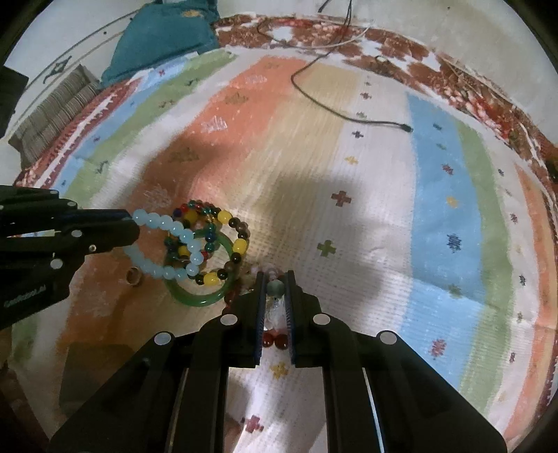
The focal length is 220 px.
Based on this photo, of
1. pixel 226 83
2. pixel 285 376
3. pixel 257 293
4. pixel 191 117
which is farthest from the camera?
pixel 226 83

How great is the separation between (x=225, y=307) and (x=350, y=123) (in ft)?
0.89

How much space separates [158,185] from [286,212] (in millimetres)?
152

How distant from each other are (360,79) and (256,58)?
23.1 cm

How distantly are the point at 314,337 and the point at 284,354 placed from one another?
0.10 meters

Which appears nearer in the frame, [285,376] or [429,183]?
[285,376]

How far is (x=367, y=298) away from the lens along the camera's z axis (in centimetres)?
16.1

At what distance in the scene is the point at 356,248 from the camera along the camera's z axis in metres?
0.18

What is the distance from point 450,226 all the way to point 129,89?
0.69m

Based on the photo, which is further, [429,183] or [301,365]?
[429,183]

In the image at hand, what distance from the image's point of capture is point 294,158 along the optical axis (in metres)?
0.23

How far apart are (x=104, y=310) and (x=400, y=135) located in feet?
1.39

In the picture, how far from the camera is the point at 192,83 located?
326 millimetres

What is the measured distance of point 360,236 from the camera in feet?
0.61

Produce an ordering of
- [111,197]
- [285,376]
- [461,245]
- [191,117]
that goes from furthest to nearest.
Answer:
[191,117] → [111,197] → [461,245] → [285,376]

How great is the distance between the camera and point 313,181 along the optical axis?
0.707 ft

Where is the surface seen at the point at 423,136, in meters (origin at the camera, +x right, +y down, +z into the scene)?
(0.224, -0.143, 0.254)

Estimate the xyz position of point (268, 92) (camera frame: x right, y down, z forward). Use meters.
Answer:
(-0.017, -0.217, 0.292)

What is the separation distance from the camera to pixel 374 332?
148 mm

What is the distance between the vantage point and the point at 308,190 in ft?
0.69

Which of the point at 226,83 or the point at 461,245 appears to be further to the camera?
the point at 226,83

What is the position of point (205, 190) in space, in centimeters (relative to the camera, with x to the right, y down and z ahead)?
(-7.6, -4.0, 21.4)

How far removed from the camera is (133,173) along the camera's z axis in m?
0.23
